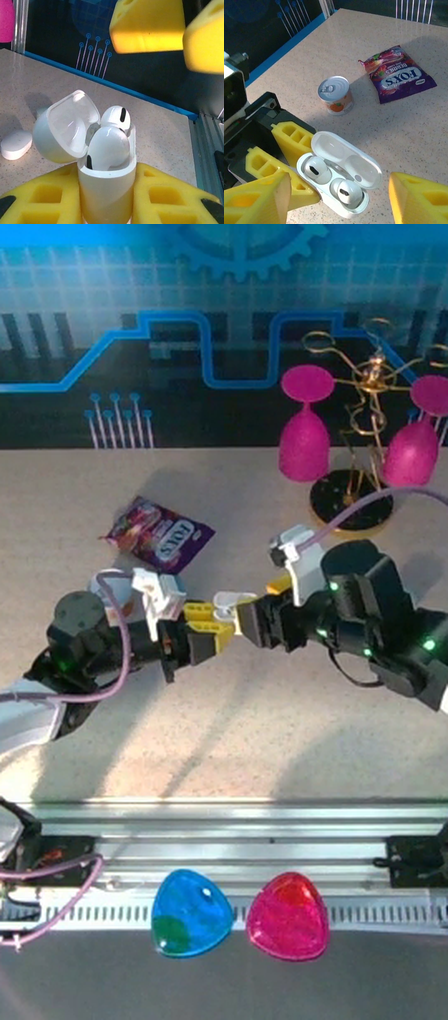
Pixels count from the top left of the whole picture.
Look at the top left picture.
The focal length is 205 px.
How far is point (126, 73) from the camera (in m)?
0.73
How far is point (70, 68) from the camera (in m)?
0.79
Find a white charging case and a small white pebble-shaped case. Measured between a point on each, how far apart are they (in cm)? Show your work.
White charging case: at (107, 190), depth ≈ 6.6 cm
Small white pebble-shaped case: at (16, 144), depth ≈ 34.2 cm
Difference in the image plane ≈ 15.5 cm
Depth difference = 34.2 - 6.6 = 27.6 cm
Total distance = sqrt(difference in the image plane^2 + depth difference^2) = sqrt(15.5^2 + 27.6^2) = 31.7 cm
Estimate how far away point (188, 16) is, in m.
0.13
